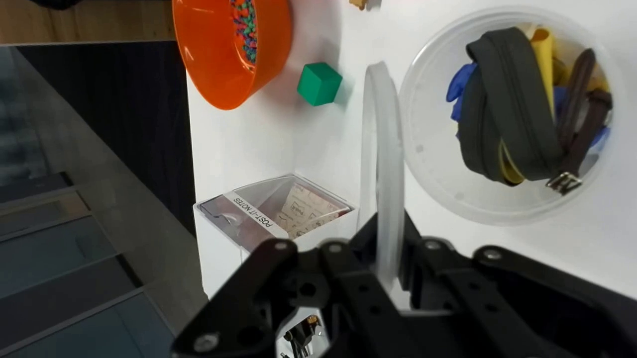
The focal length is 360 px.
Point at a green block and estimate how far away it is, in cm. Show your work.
Position in the image: (320, 84)
Edges: (312, 106), (326, 63)
Size in pixels = sqrt((326 - 312)**2 + (106 - 63)**2) = 45 px
True size ~ 4.6 cm
Depth = focal length * true size / size in pixels = 360 * 4.6 / 45 = 36.8 cm
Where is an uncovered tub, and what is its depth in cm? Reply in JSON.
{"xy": [432, 149], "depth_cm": 23.6}
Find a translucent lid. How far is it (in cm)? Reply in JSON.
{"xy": [389, 149], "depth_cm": 13.2}
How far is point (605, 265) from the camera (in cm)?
24.1
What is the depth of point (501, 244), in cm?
29.1
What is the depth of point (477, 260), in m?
0.12
